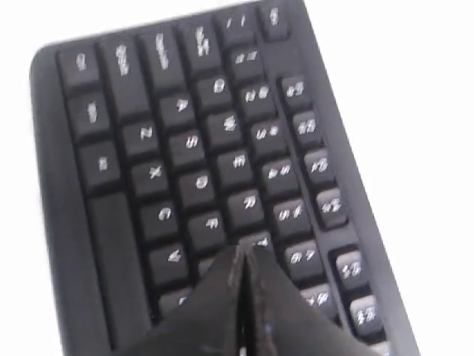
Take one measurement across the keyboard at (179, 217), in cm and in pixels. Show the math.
Real size ≈ 14.3 cm
Endpoints: (47, 241), (361, 185)
Apparent size = √((361 − 47)² + (241 − 185)²) = 319 px
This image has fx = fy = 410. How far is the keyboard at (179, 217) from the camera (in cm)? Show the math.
Depth = focal length × real size / apparent size = 410 × 14.3 / 319 = 18.4 cm
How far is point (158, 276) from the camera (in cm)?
17.3
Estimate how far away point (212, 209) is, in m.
0.183
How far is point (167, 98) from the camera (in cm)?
19.0
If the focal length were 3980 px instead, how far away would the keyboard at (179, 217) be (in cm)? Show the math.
Depth = focal length × real size / apparent size = 3980 × 14.3 / 319 = 178.4 cm
